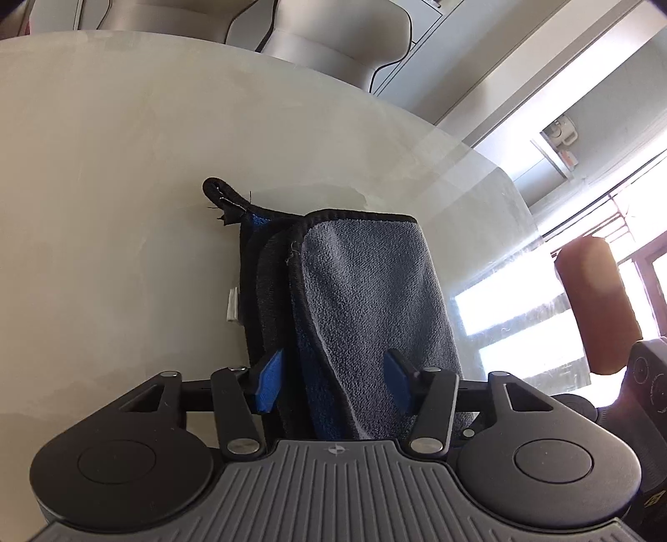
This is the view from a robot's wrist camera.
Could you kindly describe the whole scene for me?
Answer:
A dark gripper with blue-tipped fingers is positioned at a folded grey cloth with black edging, which rests on a pale, glossy table. Light-coloured chairs stand at the far side of the table, and bright windows are visible to the right.
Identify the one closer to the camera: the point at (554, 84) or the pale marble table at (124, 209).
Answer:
The pale marble table at (124, 209).
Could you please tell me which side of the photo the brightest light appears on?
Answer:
The right side.
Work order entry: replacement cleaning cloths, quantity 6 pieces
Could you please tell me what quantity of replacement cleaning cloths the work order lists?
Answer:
The work order lists 6 pieces.
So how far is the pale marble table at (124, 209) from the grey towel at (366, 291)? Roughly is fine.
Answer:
156 mm.
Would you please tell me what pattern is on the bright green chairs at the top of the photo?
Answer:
The chairs are pale beige or grey, not green.
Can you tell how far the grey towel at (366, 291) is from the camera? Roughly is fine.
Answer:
195 mm.
